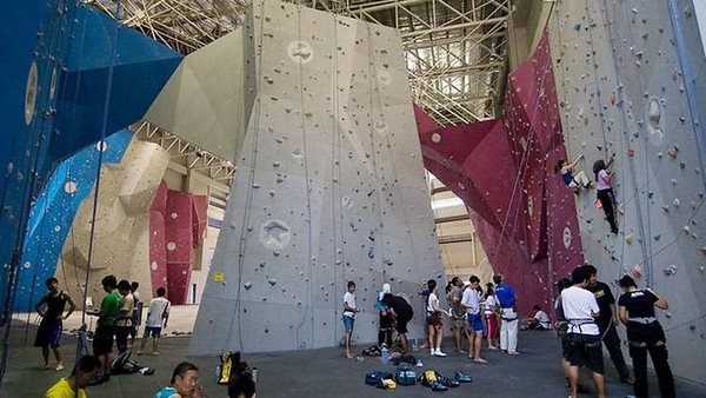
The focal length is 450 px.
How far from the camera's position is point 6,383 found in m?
4.45

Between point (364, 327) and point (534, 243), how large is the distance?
4593 millimetres

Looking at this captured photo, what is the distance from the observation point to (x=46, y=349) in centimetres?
504

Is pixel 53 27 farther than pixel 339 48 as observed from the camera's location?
No

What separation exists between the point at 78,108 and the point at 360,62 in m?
4.82

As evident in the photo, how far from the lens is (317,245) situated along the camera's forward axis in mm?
7277

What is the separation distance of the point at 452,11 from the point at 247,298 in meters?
11.5

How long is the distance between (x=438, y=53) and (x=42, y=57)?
626 inches

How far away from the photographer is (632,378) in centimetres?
451

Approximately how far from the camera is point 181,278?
1997 centimetres

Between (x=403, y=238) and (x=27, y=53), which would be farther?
(x=403, y=238)

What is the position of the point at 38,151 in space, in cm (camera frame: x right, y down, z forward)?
(-207, -31, 299)

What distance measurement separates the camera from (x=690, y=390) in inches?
153

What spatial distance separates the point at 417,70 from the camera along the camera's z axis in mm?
17422

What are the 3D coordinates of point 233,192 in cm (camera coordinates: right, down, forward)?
(-181, -10, 689)

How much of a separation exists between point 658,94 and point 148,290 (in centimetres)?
1692

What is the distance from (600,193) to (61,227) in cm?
1436

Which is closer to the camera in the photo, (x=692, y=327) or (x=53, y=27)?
(x=53, y=27)

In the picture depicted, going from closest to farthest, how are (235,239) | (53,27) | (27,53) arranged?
1. (27,53)
2. (53,27)
3. (235,239)

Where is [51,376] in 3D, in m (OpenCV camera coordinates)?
(-3.23, 1.89, 4.86)

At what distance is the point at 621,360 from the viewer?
175 inches

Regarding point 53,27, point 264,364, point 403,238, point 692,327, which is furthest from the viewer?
point 403,238

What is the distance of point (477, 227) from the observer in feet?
46.0
